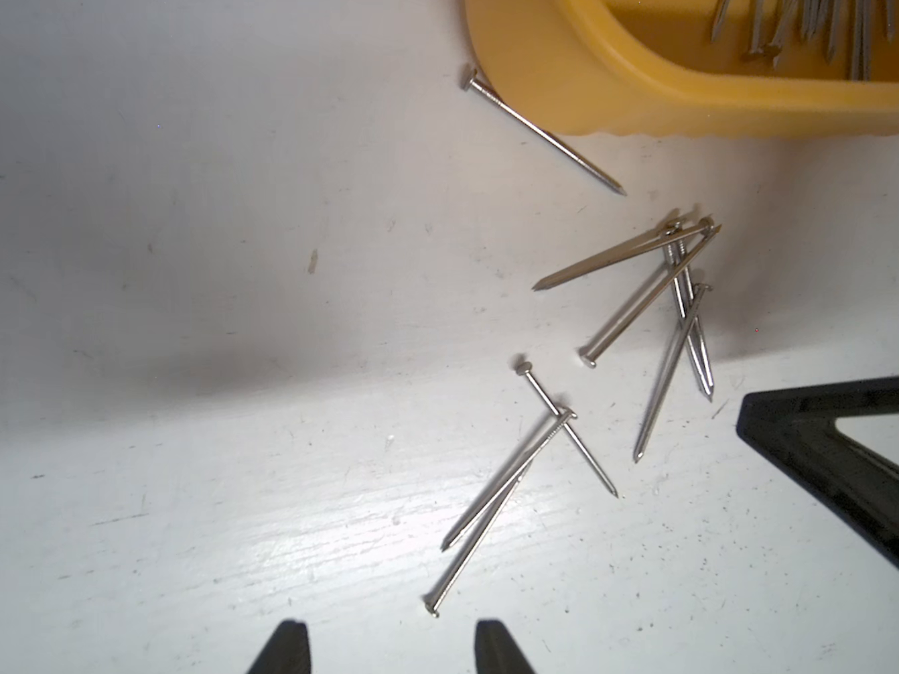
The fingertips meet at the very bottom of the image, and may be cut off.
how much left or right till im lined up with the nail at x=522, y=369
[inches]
Right by 1.9 inches
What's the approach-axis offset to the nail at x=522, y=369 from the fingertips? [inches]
3.8 inches
